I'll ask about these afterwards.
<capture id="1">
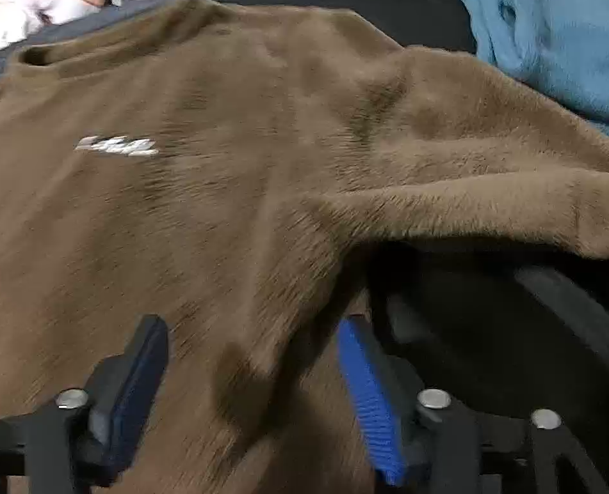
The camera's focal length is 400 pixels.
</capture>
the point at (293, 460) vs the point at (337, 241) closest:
The point at (293, 460)
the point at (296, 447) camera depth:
12.1 centimeters
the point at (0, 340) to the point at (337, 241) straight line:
16.7 centimeters
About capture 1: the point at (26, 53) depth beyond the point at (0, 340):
17.3 centimeters
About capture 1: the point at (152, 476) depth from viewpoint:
11.7 centimeters
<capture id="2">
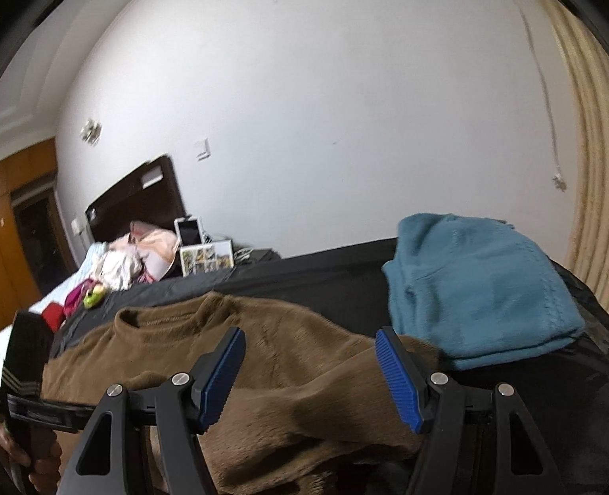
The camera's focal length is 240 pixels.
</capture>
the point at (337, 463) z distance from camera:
11.5 centimeters
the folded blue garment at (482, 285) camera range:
21.3 centimeters
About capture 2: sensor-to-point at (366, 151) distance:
82.9 centimeters
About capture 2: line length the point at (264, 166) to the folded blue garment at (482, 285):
94.4 centimeters
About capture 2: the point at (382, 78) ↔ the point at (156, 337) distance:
96.3 centimeters
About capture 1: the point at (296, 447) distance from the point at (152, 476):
5.3 centimeters
